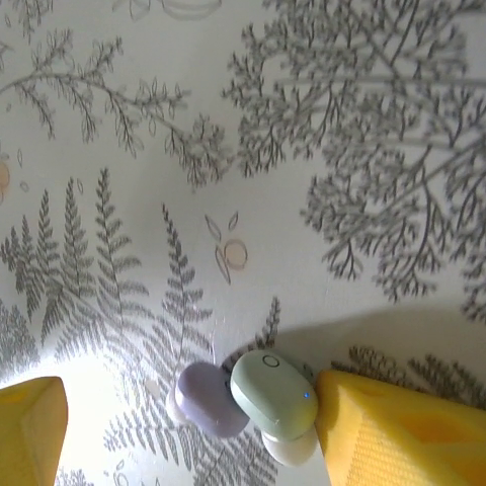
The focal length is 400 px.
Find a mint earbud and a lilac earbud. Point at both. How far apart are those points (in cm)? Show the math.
Mint earbud: pixel (272, 392), depth: about 9.0 cm
Lilac earbud: pixel (209, 400), depth: about 10.2 cm
Difference in the image plane: about 1.5 cm
Depth difference = 10.2 - 9.0 = 1.2 cm
Distance = sqrt(difference in the image plane^2 + depth difference^2) = sqrt(1.5^2 + 1.2^2) = 1.9 cm
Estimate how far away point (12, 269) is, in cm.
18.3
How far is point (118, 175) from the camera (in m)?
0.129
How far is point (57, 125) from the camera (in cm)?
14.8
